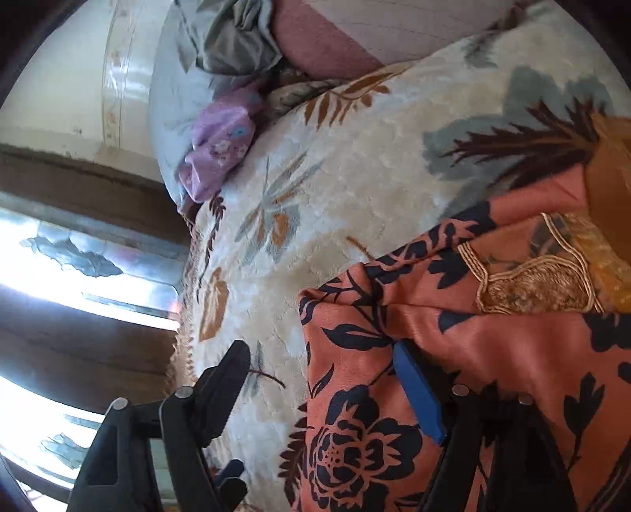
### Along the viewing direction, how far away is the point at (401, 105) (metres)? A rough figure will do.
0.16 m

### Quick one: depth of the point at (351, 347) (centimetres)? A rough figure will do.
12 cm

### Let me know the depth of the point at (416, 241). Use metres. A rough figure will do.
0.12 m

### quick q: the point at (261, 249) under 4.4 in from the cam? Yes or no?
no

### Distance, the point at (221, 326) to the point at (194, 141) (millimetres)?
324 mm

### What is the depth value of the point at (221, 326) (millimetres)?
323 mm

